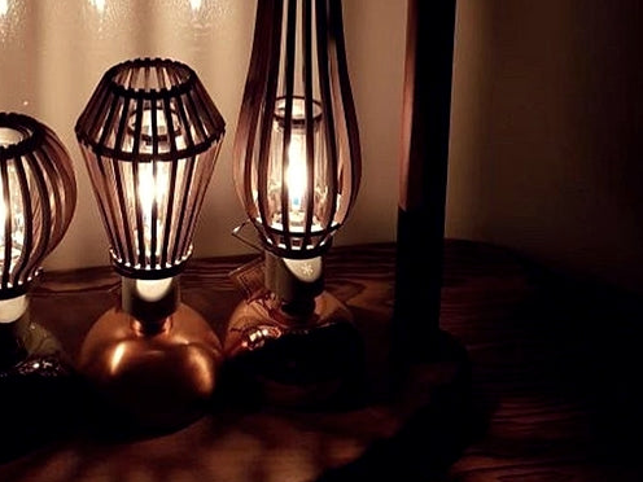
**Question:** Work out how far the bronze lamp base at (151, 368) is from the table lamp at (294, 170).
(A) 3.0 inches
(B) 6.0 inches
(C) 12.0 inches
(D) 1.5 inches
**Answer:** (B)

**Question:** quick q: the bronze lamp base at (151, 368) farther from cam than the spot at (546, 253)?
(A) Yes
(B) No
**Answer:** (B)

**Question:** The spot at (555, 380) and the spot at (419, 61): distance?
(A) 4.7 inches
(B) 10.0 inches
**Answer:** (B)

